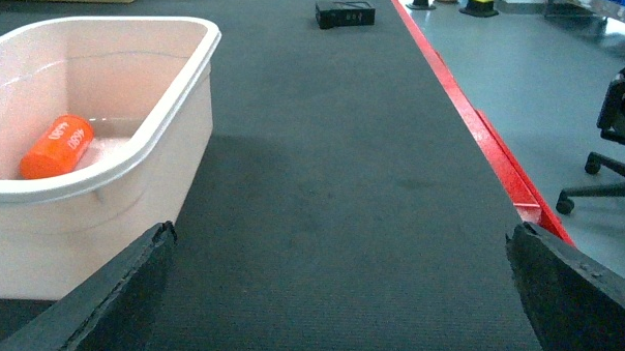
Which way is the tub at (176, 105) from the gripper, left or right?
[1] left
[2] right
1

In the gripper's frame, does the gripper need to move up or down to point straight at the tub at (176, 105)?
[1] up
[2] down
2

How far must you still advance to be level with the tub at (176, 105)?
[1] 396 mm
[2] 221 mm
2

